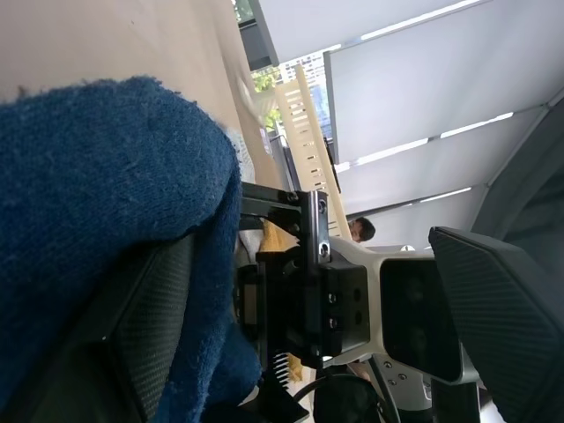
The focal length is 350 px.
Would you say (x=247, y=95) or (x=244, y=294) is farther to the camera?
(x=247, y=95)

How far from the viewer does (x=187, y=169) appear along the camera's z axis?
3.02 inches

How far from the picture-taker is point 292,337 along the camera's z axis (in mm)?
166

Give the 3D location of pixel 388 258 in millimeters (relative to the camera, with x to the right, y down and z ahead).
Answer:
(50, 22, 165)

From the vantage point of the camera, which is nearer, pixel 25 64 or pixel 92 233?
pixel 92 233

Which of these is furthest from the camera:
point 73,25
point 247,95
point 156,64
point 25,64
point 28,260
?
point 247,95

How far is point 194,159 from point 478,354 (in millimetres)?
78

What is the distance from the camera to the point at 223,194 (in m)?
0.10

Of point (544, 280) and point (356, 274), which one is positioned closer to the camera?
point (544, 280)

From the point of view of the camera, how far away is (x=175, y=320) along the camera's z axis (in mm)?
84

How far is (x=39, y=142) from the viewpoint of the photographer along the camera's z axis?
0.188ft

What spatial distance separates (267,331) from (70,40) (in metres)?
0.15

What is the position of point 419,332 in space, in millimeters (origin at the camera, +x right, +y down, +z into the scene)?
(57, 50, 144)

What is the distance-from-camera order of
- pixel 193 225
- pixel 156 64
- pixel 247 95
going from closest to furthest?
pixel 193 225 → pixel 156 64 → pixel 247 95

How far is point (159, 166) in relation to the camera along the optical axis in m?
0.07

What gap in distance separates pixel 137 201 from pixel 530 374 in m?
0.08

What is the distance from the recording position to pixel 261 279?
170 millimetres

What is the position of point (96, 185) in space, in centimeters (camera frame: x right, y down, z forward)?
(-3.3, -0.5, 6.2)

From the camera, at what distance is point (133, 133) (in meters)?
0.07

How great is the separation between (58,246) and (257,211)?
9.8 cm

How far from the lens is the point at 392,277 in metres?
0.16

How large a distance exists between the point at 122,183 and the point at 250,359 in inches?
3.96

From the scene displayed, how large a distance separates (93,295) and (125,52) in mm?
169
